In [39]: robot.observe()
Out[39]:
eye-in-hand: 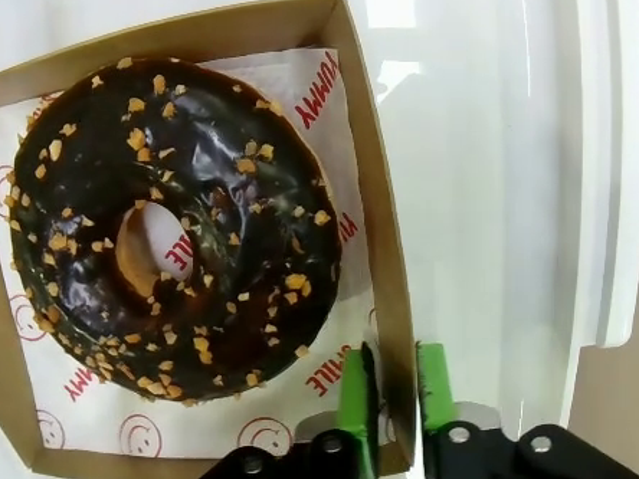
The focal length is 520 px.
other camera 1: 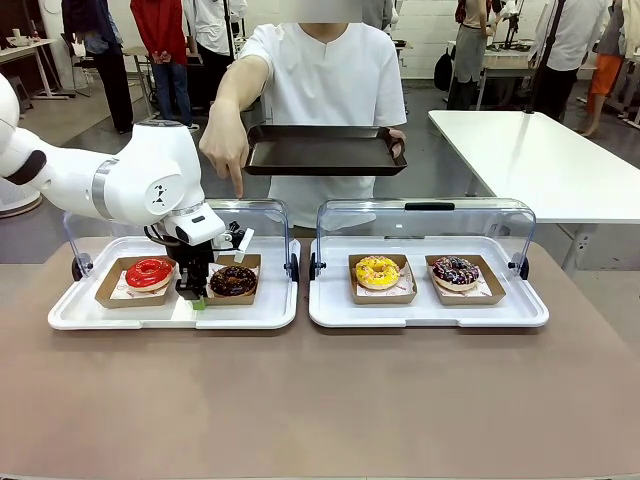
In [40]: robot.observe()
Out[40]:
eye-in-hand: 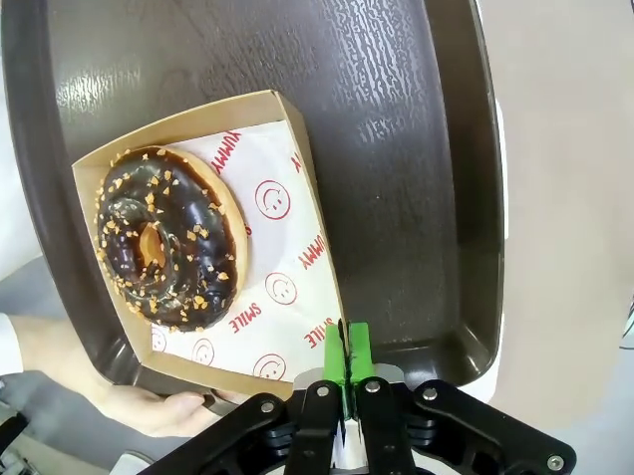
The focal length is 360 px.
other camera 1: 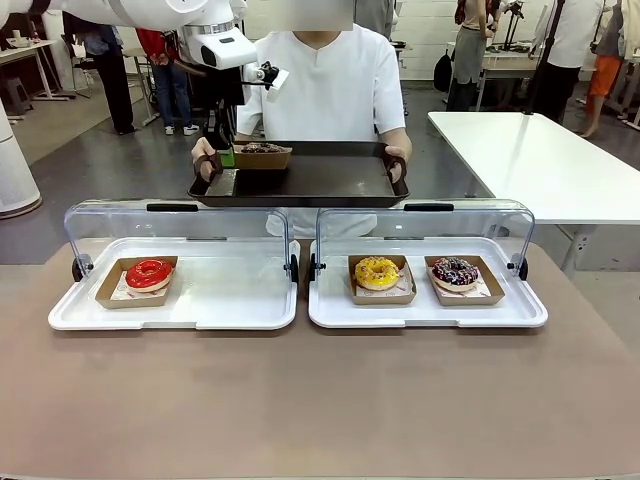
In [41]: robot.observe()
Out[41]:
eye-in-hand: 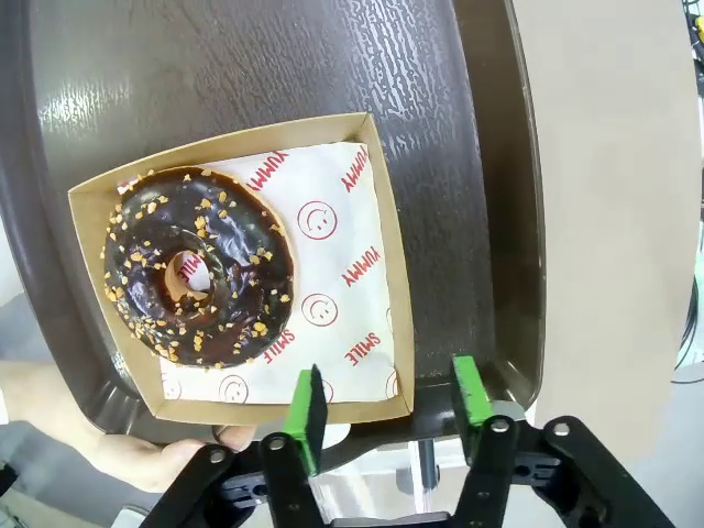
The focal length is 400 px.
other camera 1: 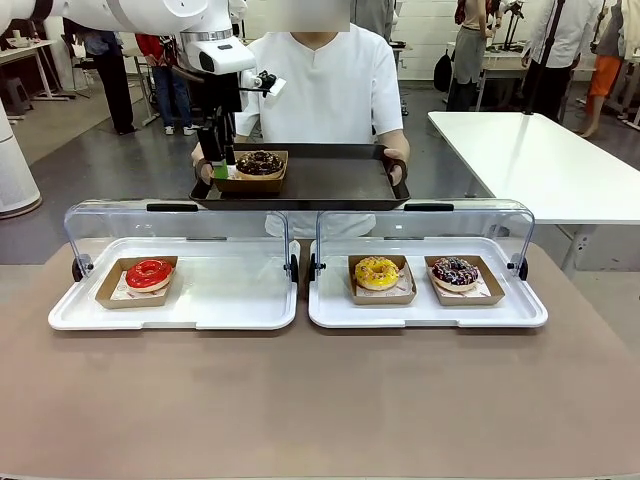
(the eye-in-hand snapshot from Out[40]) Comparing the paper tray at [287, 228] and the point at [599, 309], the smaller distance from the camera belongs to the paper tray at [287, 228].
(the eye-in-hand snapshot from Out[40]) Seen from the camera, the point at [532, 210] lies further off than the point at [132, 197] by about 24 centimetres.
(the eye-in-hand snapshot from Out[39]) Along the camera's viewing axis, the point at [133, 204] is 13 centimetres out.
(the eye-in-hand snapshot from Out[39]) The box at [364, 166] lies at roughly 13 centimetres from the camera.
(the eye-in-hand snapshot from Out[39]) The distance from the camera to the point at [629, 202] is 12 centimetres.
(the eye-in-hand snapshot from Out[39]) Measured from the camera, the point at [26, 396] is 17 centimetres away.
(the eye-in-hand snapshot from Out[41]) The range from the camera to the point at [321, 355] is 18 centimetres.
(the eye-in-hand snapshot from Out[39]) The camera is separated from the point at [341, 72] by 13 centimetres.
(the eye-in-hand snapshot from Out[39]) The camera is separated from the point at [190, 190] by 12 centimetres.
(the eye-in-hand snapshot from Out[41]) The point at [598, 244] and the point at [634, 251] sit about 5 centimetres from each other.
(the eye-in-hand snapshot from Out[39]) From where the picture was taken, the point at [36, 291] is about 13 centimetres away.
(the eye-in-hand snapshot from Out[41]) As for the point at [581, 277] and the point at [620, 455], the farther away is the point at [620, 455].
